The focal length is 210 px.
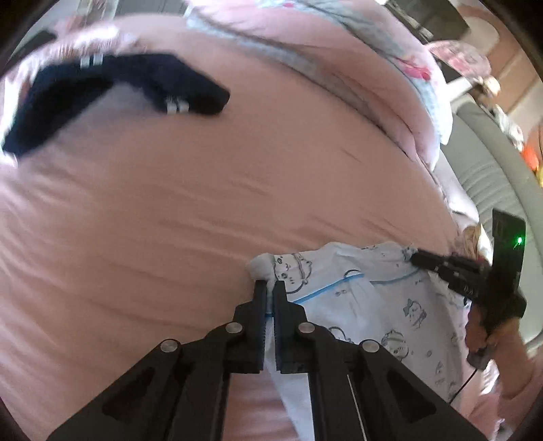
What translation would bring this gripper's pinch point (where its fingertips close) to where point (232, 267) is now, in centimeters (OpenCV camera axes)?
(-2.3, -1.1, 0.7)

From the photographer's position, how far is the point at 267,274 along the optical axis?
0.435 feet

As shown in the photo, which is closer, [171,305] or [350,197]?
[171,305]

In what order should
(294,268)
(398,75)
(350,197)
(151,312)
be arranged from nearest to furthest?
(151,312) < (294,268) < (350,197) < (398,75)

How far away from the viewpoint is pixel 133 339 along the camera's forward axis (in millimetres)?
89

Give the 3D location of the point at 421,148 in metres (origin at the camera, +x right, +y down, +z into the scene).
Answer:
(0.504, -0.272, 0.512)

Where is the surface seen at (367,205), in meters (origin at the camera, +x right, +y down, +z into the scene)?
(0.129, -0.035, 0.251)

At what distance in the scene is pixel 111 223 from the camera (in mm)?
111

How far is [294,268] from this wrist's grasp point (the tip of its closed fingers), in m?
0.025

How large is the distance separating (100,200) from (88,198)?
0.036 feet

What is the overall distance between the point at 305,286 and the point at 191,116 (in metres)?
0.200

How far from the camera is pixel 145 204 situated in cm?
12.9

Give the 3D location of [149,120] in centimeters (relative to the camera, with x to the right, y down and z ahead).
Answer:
(-11.7, -11.0, 16.2)

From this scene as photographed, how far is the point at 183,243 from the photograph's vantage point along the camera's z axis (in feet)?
0.425

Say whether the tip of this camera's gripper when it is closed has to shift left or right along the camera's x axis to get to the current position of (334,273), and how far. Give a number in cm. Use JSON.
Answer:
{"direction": "right", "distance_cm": 5.2}

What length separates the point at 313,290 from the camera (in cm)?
14.4

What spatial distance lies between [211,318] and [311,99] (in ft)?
1.401

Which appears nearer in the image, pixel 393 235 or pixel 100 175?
pixel 100 175

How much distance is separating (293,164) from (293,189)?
3.8 centimetres

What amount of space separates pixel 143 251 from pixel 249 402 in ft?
0.376

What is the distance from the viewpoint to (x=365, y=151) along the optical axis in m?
0.347

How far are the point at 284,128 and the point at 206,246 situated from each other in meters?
0.198

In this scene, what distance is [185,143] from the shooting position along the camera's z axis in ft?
0.554

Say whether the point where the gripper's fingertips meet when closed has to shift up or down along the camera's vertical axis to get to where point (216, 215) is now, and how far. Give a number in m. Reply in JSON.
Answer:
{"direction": "up", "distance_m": 0.047}

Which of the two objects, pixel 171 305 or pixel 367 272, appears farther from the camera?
pixel 367 272

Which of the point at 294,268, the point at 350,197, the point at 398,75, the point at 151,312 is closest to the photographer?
the point at 151,312

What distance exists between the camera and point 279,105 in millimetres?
286
